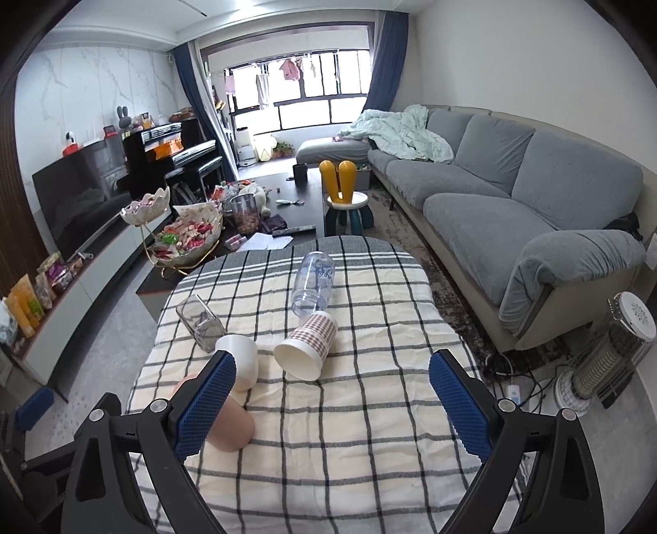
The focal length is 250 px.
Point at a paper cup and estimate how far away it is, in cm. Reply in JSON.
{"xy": [302, 353], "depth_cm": 32.1}
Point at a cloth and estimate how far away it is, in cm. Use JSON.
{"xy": [359, 449], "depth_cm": 26.6}
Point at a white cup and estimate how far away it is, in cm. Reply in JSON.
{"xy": [242, 347], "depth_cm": 34.0}
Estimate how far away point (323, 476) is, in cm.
24.0
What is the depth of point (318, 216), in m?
1.00
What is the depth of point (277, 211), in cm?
108.9
